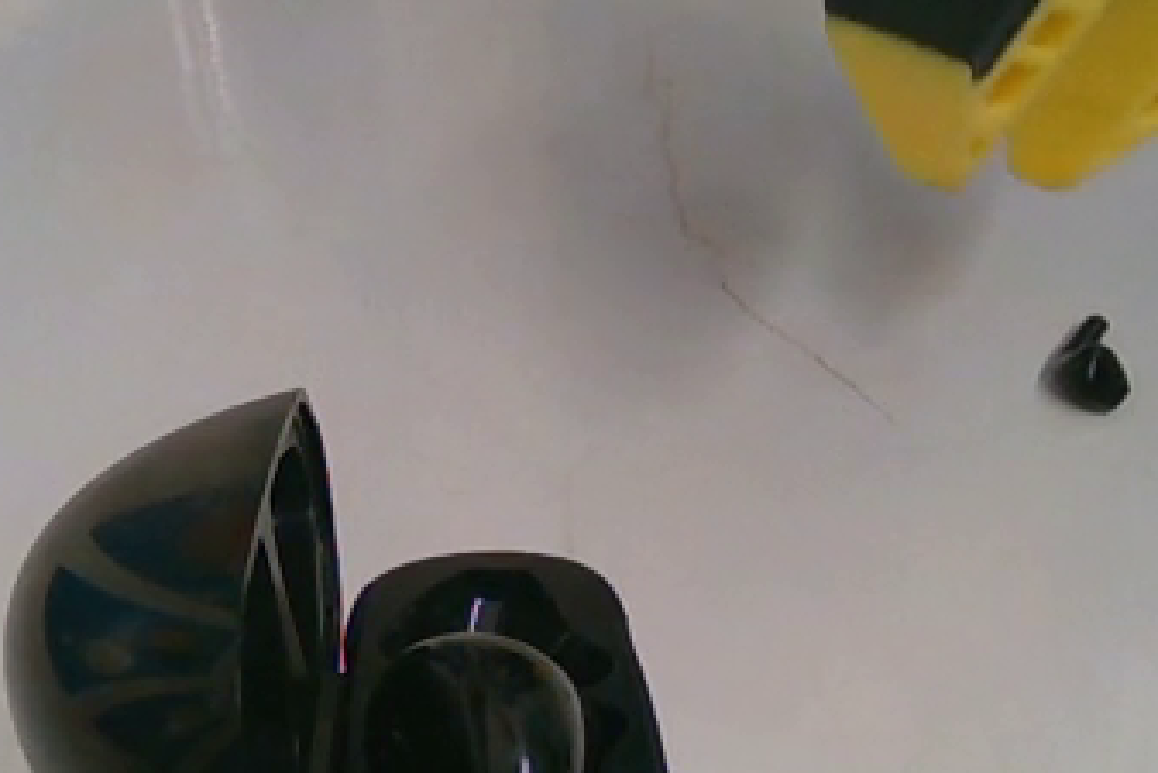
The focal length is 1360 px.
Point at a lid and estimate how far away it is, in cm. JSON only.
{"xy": [173, 606], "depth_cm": 7.8}
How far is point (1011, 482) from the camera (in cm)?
30.7
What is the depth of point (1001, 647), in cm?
27.6
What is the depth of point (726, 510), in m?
0.305
